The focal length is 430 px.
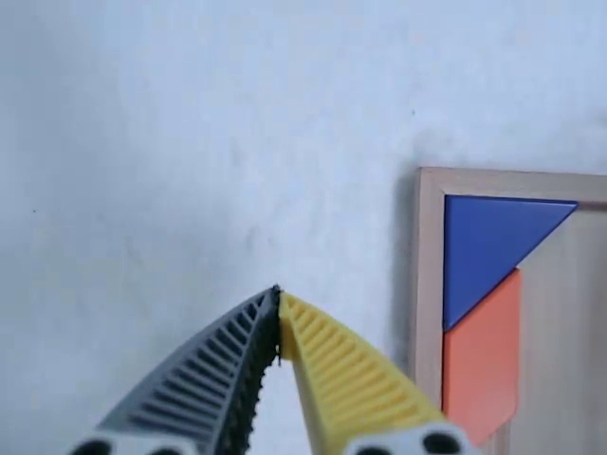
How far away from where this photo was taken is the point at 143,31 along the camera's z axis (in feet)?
0.542

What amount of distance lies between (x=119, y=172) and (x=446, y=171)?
11.9 centimetres

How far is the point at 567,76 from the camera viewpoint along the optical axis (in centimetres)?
16.4

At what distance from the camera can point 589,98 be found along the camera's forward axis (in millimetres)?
163

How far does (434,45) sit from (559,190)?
0.070 meters

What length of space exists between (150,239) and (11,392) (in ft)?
0.240

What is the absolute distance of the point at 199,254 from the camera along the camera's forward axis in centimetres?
15.7

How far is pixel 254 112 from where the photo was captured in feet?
0.532

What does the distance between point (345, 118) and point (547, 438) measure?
135 mm

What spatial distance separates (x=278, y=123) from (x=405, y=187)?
0.175 ft

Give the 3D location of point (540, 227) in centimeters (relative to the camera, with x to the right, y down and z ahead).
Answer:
(8.2, 0.0, 14.9)

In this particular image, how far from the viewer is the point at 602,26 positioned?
166mm

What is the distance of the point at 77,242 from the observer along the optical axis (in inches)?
6.20

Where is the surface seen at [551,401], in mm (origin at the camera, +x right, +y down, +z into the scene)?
(88, 61, 152)

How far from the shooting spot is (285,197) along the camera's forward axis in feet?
0.521

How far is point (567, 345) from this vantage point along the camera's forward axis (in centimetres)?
15.4

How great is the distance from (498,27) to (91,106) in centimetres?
15.8

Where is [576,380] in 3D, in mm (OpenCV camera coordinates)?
(97, 54, 153)
